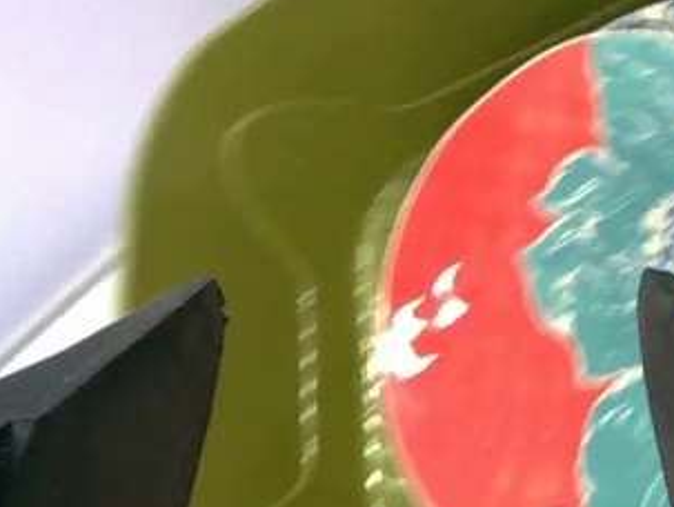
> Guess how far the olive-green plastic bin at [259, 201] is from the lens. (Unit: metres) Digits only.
0.462
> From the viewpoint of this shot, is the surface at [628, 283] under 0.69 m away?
Yes
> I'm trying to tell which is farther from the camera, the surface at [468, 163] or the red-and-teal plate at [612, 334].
surface at [468, 163]
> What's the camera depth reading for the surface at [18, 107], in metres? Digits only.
0.619
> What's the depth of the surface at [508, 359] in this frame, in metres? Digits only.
0.360
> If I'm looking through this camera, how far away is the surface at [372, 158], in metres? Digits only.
0.484
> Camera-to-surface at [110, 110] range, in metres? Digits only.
0.634
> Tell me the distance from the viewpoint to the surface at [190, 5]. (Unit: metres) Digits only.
0.572
